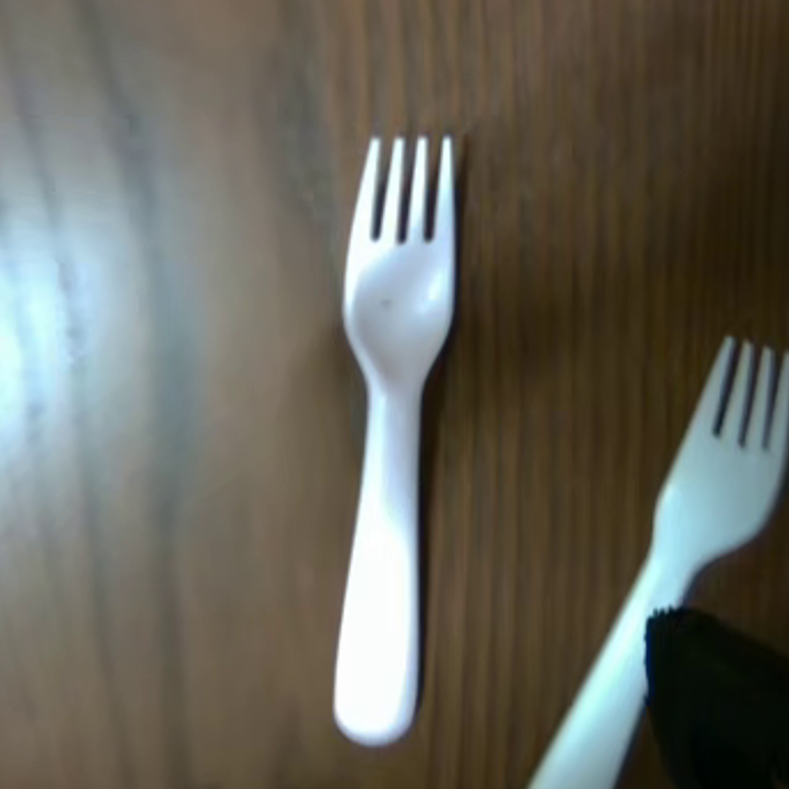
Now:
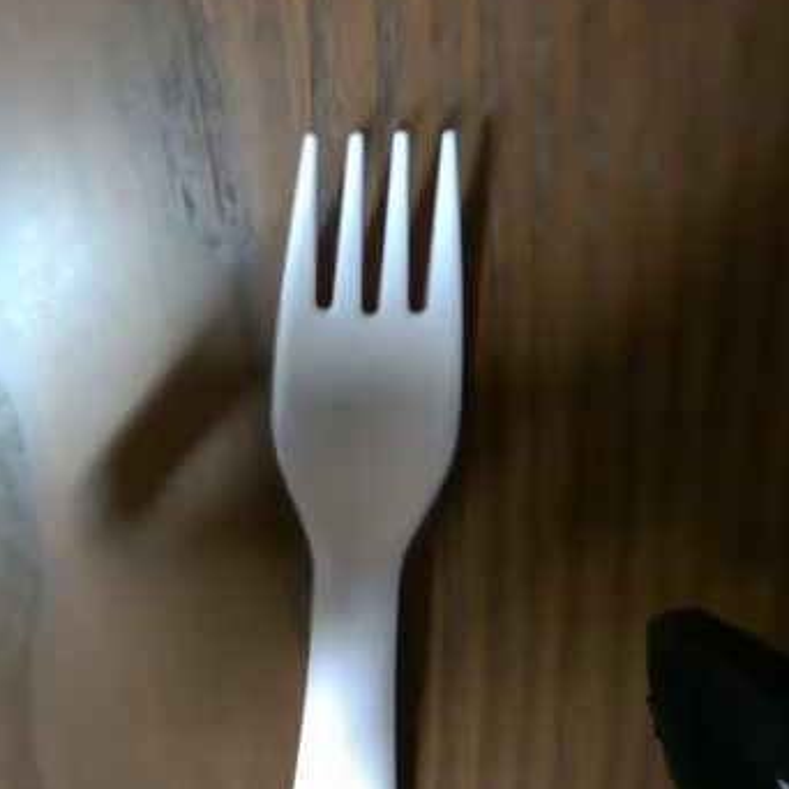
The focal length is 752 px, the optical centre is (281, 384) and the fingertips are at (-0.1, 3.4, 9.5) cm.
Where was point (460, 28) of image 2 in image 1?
[448, 86]
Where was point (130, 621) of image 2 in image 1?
[246, 455]
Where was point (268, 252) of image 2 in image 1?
[342, 213]
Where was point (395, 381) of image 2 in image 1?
[416, 283]
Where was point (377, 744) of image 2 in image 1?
[405, 495]
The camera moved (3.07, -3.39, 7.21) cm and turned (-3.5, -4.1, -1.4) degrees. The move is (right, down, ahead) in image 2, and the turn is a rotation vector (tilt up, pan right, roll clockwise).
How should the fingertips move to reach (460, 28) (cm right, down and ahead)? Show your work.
Match in image 1: (448, 86)
Lens distortion: small
With the camera's turn undone = (448, 86) rotated by (3.5, 4.1, 1.4) degrees = (519, 30)
Disparity in x = 519 - 460 = 59 px
Pixels from centre = 519 - 281 = 238 px
Depth = (focal length · move right - pixels from centre · move ahead) / disparity = (752 · 3.07 - 238 · 7.21) / 59 = (2308.64 - 1715.98) / 59 = 592.66 / 59 = 10.0 cm
Right of the camera = (x - centre x) · depth / focal length = (460 - 281) · 10.0 / 752 = 2.4 cm
Down from the camera = (y - centre y) · depth / focal length = (28 - 384) · 10.0 / 752 = -4.7 cm
From the fingertips = (right, down, depth) - fingertips = (2.4, -4.7, 10.0) - (-0.1, 3.4, 9.5) = (2.5, -8.1, 0.5) cm
Between the fingers? no
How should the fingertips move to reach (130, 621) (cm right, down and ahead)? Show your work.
Match in image 1: (246, 455)
Lens distortion: small
With the camera's turn undone = (246, 455) rotated by (3.5, 4.1, 1.4) degrees = (299, 409)
Disparity in y = 409 - 621 = -212 px
Pixels from centre = 409 - 384 = 25 px
Depth = (focal length · move down - pixels from centre · move ahead) / disparity = (752 · (-3.39) - 25 · 7.21) / (-212) = (-2549.28 - 180.25) / (-212) = -2729.53 / (-212) = 12.9 cm
Right of the camera = (x - centre x) · depth / focal length = (130 - 281) · 12.9 / 752 = -2.6 cm
Down from the camera = (y - centre y) · depth / focal length = (621 - 384) · 12.9 / 752 = 4.1 cm
From the fingertips = (right, down, depth) - fingertips = (-2.6, 4.1, 12.9) - (-0.1, 3.4, 9.5) = (-2.5, 0.7, 3.4) cm
Between the fingers? no
